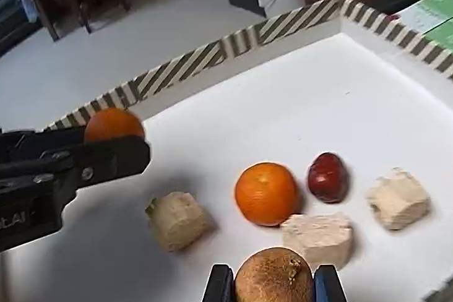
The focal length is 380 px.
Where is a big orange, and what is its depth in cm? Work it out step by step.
Location: (264, 189)
Edge pixels: (234, 194), (297, 194)
Size in the image = 297 − 234 = 63 px
Physical size ≈ 3.1 cm
Depth = focal length × physical size / size in the image = 380 × 3.1 / 63 = 18.7 cm
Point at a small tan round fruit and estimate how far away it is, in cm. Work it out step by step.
Location: (275, 287)
Edge pixels: (234, 292), (313, 292)
Size in the image = 313 − 234 = 79 px
Physical size ≈ 2.4 cm
Depth = focal length × physical size / size in the image = 380 × 2.4 / 79 = 11.5 cm
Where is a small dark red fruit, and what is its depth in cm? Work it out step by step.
Location: (326, 175)
Edge pixels: (327, 152), (327, 202)
Size in the image = 202 − 152 = 50 px
Physical size ≈ 2.7 cm
Depth = focal length × physical size / size in the image = 380 × 2.7 / 50 = 20.5 cm
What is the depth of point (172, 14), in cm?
250.8
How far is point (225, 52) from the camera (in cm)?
27.3
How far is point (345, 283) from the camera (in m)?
0.174
